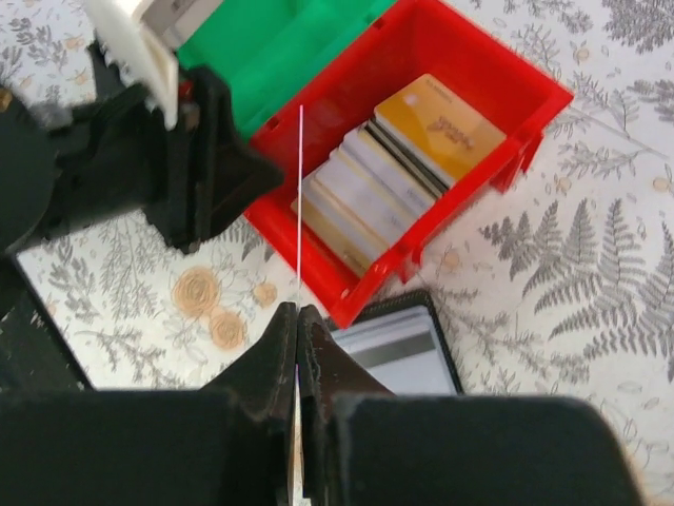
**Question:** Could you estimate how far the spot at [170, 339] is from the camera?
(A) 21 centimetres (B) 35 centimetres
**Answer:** B

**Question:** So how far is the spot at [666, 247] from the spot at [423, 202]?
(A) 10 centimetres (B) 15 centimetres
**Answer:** B

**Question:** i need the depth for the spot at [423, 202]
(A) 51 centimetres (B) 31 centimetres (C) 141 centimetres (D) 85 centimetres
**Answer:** B

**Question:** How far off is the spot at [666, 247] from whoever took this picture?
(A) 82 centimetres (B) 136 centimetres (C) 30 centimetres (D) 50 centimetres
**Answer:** C

